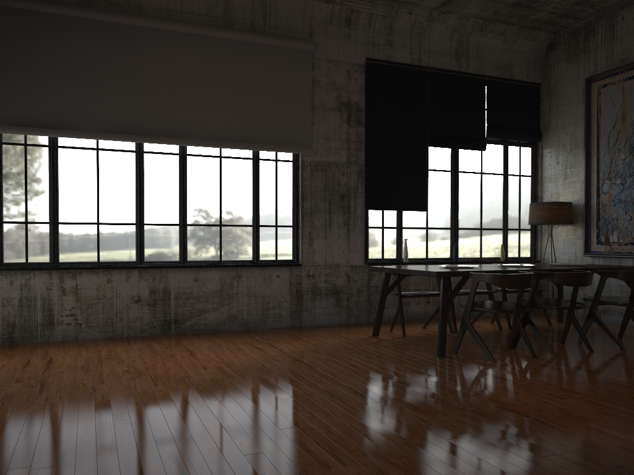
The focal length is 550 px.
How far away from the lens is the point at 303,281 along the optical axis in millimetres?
8745

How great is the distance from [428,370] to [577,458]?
240 cm

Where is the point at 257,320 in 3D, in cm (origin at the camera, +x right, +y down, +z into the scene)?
(-92, 100, 847)

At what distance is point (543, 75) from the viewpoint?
10.6m

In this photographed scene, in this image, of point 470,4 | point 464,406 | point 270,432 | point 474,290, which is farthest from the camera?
point 470,4

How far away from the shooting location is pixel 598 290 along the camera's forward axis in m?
7.05

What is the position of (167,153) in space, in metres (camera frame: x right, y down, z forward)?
(-2.18, -1.48, 7.99)

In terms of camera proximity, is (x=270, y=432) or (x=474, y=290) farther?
(x=474, y=290)

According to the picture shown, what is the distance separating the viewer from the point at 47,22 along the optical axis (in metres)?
7.23

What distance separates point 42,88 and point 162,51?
1.69 metres

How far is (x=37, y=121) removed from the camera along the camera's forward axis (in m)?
7.21

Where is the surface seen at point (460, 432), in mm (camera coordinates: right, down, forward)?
(1011, 1243, 3852)

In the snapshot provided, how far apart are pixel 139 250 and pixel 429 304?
16.3ft

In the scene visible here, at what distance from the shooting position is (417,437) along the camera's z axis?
147 inches

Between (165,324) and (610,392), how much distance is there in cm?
570

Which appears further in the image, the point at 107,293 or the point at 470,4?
the point at 470,4

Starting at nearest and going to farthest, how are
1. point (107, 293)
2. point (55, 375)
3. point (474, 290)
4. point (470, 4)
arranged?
point (55, 375) → point (474, 290) → point (107, 293) → point (470, 4)

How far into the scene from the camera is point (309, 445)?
3599mm

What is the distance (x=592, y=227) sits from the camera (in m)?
9.49

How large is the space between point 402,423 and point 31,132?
6.01 meters

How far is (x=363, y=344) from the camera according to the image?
23.5ft

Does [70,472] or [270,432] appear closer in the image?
[70,472]

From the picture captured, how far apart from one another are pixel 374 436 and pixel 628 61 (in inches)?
323
